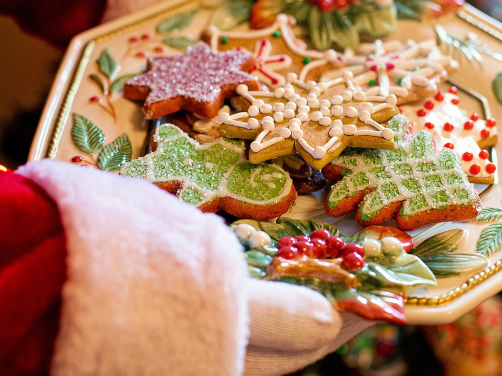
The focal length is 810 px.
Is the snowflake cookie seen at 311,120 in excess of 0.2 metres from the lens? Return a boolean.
True
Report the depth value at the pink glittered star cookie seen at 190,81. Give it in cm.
44.5 centimetres
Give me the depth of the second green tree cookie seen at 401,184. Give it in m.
0.398 metres
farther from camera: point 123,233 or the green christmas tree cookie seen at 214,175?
The green christmas tree cookie seen at 214,175
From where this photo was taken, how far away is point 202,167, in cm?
40.2 centimetres
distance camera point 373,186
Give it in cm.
39.7 centimetres
